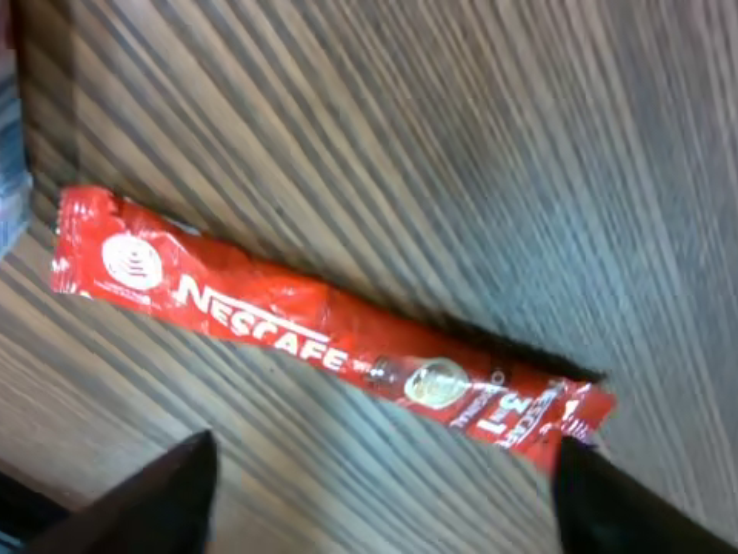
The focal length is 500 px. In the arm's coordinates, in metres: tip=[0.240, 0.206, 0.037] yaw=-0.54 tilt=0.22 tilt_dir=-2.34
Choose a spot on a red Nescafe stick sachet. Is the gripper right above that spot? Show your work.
Red Nescafe stick sachet: at (328, 333)
Where the gripper would land: (394, 294)
Error right in the picture ≈ -0.017 m
Error up in the picture ≈ -0.008 m
Picture right, in the arm's axes = (cos(yaw), sin(yaw)) = (cos(-0.54), sin(-0.54)) = (0.858, -0.514)
Picture up, in the arm's axes = (-sin(yaw), cos(yaw)) = (0.514, 0.858)
Move = error right × picture right + error up × picture up = -0.017 × (0.858, -0.514) + (-0.008) × (0.514, 0.858) = (-0.019, 0.002) m
New position = tip + move = (0.240, 0.206) + (-0.019, 0.002) = (0.221, 0.208) m
Length of the move = √((-0.019)² + 0.002²) = 0.019 m
Lined up (within 0.02 m)? 0.019 < 0.02, so yes
